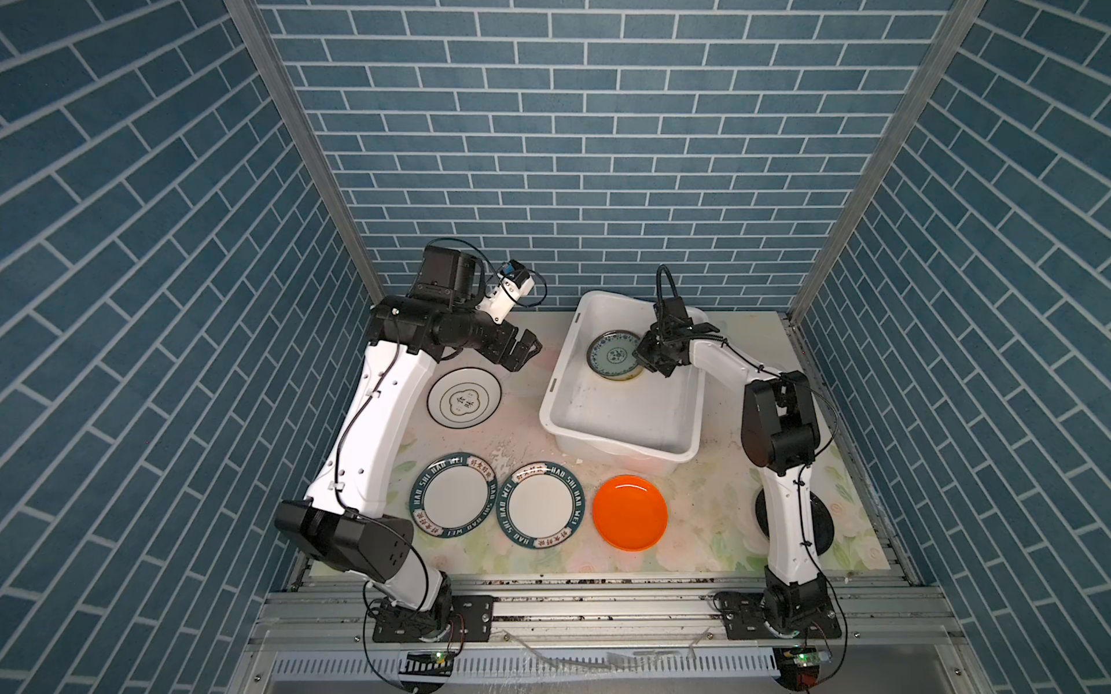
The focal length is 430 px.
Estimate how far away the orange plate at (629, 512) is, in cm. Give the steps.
Edges: (629, 473), (629, 552)
Real span ≈ 15.3 cm
Span in the image = 552 - 473 = 79 px
Depth = focal length · real span / span in the image = 430 · 15.3 / 79 = 83.3 cm
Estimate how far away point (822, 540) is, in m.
0.824
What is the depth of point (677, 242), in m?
1.084
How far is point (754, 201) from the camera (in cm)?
100.5
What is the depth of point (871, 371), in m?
0.960
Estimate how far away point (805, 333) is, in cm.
125.2
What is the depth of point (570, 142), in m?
0.892
